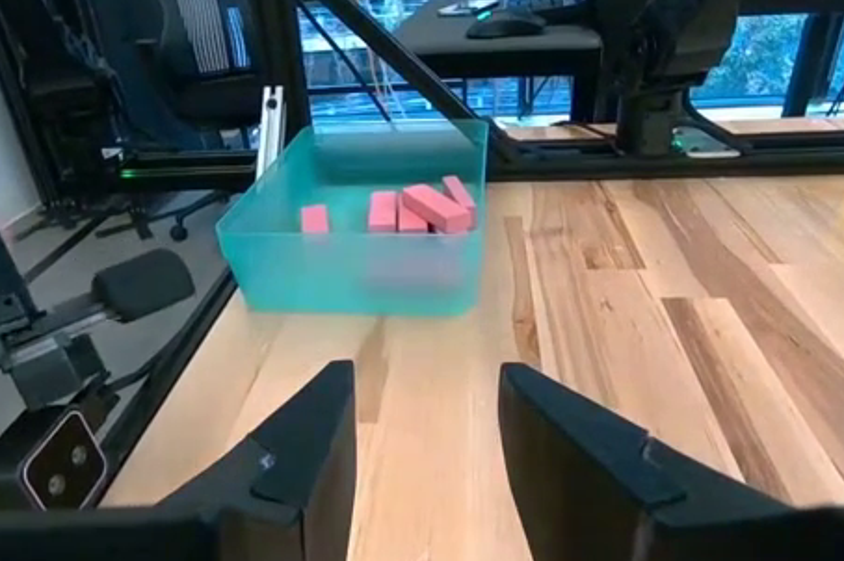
If I'm looking through this camera, how far away is the pink block at pixel column 430, row 205?
A. 75.4 centimetres
B. 112.0 centimetres
C. 50.8 centimetres
D. 166.3 centimetres
=> C
